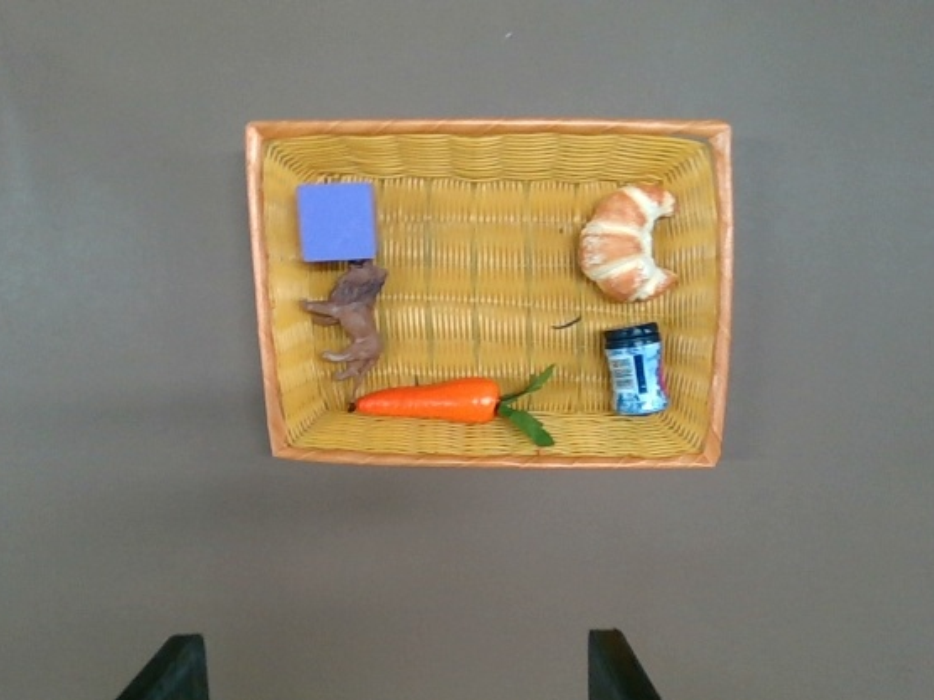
**Question:** Camera-to-tray range?
**Answer:** 51.3 cm

**Question:** Check whether the width of the tray is under 20 cm. Yes or no?
**Answer:** No

